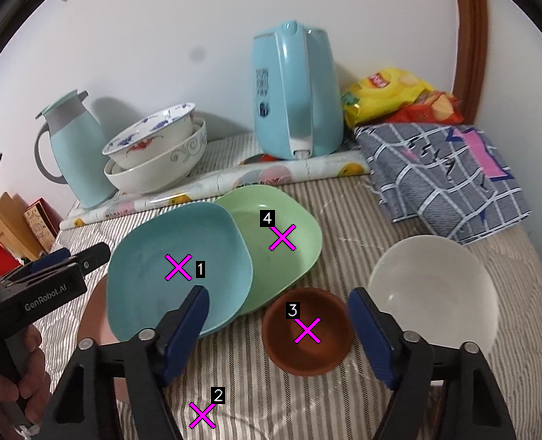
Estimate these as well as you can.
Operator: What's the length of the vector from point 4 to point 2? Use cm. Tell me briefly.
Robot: The distance of point 4 from point 2 is about 20.7 cm.
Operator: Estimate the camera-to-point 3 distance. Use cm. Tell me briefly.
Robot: The estimated depth of point 3 from the camera is 17.6 cm.
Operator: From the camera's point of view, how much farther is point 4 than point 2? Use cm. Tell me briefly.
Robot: With point 2 set to zero depth, point 4 sits at 12.0 cm.
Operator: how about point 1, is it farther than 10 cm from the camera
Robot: Yep.
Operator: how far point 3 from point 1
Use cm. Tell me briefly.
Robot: The Euclidean distance from point 3 to point 1 measures 14.0 cm.
